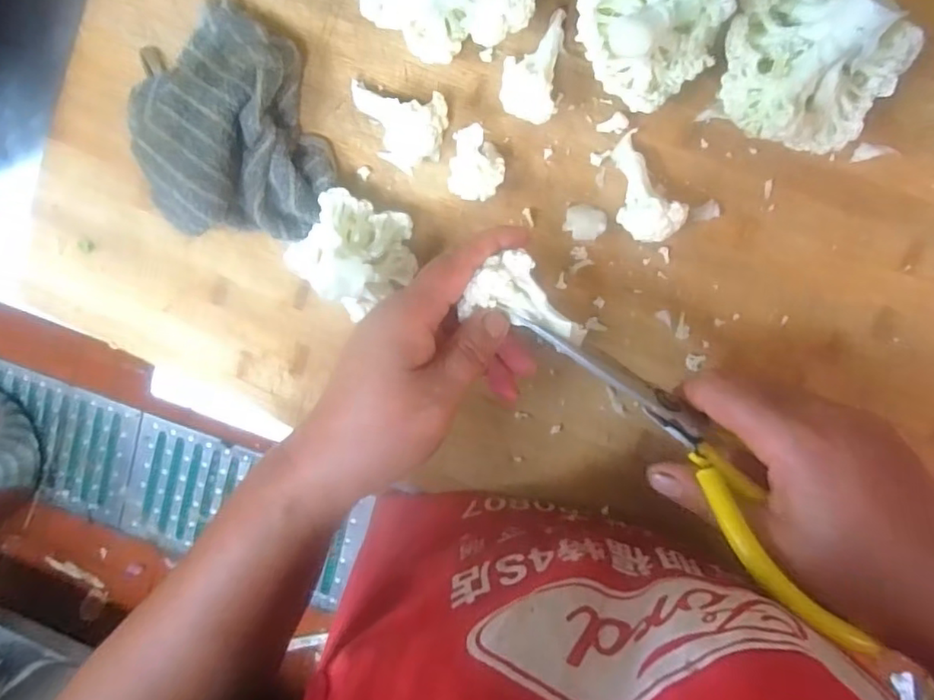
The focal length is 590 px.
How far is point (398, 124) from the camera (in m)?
0.332
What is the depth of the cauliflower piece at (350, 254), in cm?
34.7
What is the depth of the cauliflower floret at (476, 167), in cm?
34.3
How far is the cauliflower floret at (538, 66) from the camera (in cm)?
33.7
